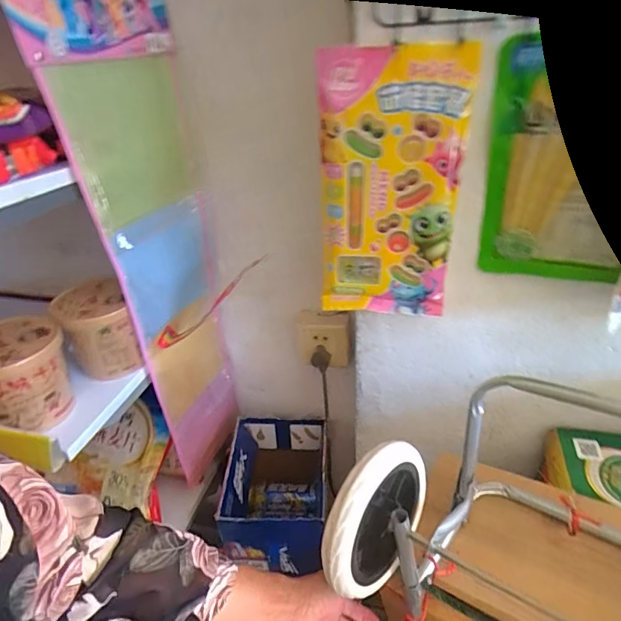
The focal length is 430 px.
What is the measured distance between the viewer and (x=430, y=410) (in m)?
0.670

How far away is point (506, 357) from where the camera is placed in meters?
0.582

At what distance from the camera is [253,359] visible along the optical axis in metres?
0.840

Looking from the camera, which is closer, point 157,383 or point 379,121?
point 379,121

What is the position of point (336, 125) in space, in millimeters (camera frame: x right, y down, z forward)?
(27, -187, 431)

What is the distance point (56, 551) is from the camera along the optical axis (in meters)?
0.253

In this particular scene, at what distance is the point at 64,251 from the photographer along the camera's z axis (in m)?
0.834

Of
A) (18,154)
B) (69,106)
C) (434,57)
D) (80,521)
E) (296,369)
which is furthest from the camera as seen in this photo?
(296,369)

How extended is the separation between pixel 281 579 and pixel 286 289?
45.1 centimetres

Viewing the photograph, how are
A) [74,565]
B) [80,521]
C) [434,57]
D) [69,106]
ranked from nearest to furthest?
[74,565], [80,521], [434,57], [69,106]

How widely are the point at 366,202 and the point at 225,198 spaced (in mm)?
272

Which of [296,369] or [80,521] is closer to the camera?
[80,521]

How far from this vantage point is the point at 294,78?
562 millimetres

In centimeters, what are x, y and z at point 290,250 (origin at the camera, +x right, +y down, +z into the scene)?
(-3.3, -9.9, 70.3)

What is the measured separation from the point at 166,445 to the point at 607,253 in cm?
73.1

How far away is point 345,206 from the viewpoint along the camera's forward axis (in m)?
0.480

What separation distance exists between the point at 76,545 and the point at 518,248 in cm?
48.7

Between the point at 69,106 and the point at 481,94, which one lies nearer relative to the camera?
the point at 481,94

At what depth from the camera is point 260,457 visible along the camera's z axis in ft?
2.980

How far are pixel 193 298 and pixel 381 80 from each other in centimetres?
44.7

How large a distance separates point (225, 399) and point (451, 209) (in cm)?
55.7

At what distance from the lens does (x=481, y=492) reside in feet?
1.766

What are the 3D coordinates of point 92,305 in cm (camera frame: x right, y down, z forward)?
(-30.0, -0.7, 58.9)
